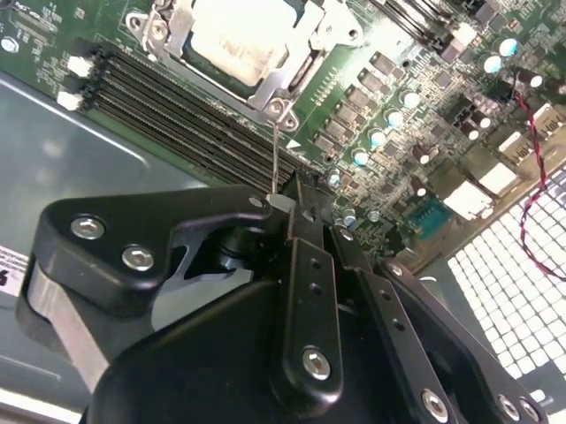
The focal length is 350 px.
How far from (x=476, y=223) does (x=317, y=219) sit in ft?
0.400

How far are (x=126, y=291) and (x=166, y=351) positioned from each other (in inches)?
0.55

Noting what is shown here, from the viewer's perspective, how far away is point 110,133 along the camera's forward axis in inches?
8.02

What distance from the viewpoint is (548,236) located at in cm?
16.0

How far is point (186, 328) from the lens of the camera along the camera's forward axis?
6.5cm

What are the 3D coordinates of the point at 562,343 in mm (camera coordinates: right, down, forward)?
(110, 52, 136)

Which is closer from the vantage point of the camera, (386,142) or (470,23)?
(470,23)

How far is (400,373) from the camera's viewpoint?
0.223 feet

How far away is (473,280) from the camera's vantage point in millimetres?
184

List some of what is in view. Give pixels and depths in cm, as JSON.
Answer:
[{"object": "thin cpu locking lever", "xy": [275, 154], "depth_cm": 20.9}, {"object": "cpu cover", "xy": [301, 62], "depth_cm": 17.7}, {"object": "seated cpu", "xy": [233, 34], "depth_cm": 16.9}]

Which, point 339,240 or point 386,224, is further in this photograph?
point 386,224

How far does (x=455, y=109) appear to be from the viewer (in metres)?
0.192

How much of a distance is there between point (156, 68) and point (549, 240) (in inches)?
8.29

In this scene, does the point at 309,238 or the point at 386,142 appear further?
the point at 386,142

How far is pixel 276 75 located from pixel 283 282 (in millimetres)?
129

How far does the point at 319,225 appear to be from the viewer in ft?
0.402

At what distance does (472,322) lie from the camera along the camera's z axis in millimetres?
172

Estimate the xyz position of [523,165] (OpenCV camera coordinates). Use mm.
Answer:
(132, -24, 189)
